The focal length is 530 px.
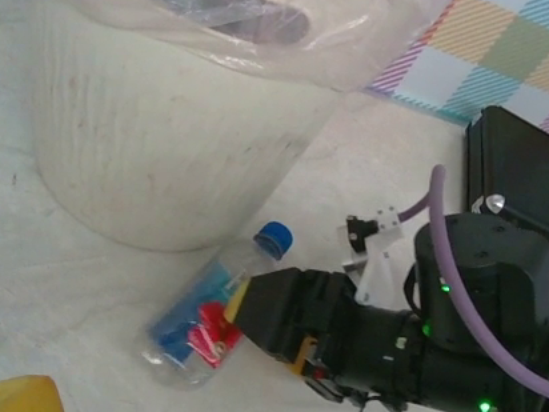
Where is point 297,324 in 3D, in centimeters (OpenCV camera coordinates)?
(1.6, 7.7, 34.1)

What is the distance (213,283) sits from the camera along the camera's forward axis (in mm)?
423

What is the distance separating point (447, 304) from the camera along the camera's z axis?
0.266m

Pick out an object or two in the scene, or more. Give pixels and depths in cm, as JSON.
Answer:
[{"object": "bin", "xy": [141, 151], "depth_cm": 34.6}, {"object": "bottle", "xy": [200, 316], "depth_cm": 39.7}]

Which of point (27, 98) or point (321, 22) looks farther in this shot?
point (27, 98)

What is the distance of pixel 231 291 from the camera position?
0.416 meters

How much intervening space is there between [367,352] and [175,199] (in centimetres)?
17.2

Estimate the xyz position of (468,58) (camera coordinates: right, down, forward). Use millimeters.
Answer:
(274, -209, 717)

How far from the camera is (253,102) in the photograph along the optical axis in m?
0.300

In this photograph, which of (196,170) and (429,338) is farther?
(196,170)

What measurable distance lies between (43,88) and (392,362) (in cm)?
29.1

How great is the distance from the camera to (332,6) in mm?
245

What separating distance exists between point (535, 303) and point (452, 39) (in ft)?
1.760

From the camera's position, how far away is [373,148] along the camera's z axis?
65.4cm

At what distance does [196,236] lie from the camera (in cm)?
43.8

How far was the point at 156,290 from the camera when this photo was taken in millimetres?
442

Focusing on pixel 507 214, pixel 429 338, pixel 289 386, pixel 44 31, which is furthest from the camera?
pixel 507 214

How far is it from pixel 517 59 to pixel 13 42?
63.3 centimetres
